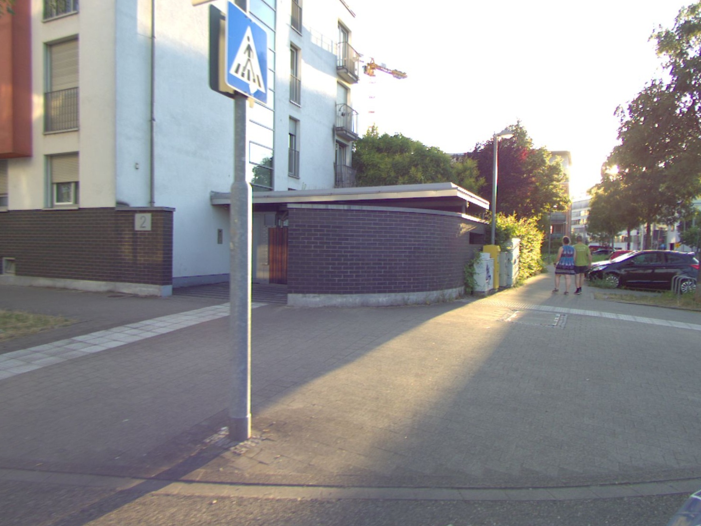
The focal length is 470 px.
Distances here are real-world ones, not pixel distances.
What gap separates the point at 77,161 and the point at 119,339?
721cm

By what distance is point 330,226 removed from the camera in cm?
939

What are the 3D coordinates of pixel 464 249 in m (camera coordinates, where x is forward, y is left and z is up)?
(11.76, -2.80, 0.31)

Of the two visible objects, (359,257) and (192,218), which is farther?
(192,218)

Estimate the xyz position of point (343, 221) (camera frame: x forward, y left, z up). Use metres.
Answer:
(9.43, 0.13, 0.80)

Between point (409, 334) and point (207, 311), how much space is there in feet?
12.4

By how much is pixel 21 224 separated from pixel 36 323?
6861 mm

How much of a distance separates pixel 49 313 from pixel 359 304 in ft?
18.4

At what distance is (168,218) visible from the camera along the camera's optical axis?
1253cm

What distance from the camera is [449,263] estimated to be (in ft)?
35.5

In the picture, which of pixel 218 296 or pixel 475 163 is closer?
pixel 218 296

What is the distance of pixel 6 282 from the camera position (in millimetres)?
12682

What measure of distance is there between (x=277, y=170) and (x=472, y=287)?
886cm

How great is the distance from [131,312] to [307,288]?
3.28m

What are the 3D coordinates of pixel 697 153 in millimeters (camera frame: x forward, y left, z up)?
(13708, -9705, 2960)

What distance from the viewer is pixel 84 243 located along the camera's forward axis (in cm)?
1136

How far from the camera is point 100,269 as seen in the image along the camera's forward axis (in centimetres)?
1120

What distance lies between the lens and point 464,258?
38.9 feet

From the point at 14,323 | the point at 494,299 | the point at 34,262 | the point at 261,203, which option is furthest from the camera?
the point at 261,203

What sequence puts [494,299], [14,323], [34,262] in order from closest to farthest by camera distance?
[14,323] → [494,299] → [34,262]

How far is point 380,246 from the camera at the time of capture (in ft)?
31.7

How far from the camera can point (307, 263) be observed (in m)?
9.37

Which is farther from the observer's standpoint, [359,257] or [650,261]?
[650,261]
